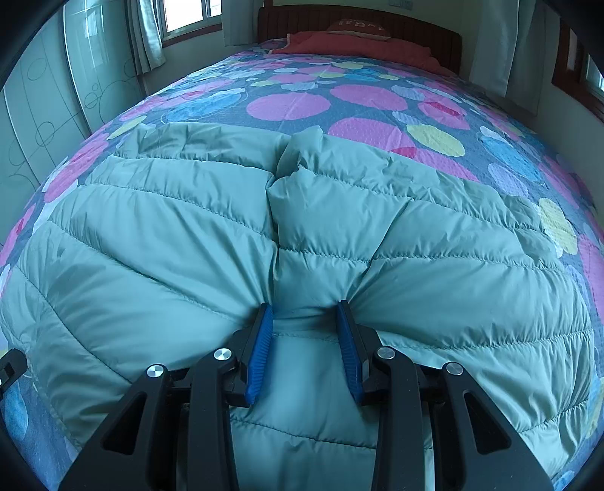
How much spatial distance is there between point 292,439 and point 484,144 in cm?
47.2

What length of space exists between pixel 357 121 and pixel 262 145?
7.77 inches

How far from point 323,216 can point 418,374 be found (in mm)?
86

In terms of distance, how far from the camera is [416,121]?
302 millimetres

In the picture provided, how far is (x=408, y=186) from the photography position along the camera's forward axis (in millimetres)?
139

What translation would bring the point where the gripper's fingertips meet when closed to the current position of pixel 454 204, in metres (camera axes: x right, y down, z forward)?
(0.102, -0.071, 0.005)

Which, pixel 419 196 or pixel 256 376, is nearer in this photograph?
pixel 256 376

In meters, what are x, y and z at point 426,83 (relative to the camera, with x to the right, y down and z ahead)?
(0.404, -0.572, 0.539)

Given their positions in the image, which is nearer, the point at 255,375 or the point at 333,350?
the point at 255,375

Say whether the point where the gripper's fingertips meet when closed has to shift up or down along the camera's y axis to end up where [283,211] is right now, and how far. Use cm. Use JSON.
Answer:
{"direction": "up", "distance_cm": 5.9}

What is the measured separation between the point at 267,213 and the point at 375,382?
99 mm

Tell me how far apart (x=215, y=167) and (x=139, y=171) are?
6.5cm

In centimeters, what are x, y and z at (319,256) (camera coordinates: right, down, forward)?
(0.7, 0.1, 11.7)

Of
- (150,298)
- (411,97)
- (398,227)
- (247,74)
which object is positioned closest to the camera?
(150,298)

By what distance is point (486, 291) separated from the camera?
0.10m

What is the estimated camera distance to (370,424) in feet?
0.23

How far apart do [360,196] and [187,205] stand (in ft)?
0.32

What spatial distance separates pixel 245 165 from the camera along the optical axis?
14.5cm

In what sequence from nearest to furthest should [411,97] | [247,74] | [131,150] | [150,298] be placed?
[150,298]
[131,150]
[411,97]
[247,74]

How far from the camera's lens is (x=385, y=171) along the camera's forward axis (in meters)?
0.14

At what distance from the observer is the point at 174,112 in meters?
0.33

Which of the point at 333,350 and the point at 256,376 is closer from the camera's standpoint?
the point at 256,376

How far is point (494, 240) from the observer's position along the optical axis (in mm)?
114

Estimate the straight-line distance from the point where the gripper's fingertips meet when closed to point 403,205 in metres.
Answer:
0.09

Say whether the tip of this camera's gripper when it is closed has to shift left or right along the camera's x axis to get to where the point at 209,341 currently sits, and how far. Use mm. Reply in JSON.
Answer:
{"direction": "left", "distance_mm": 43}

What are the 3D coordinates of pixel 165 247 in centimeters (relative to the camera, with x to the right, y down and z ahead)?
(-7.0, -0.3, 10.0)

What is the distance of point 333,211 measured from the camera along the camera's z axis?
120mm
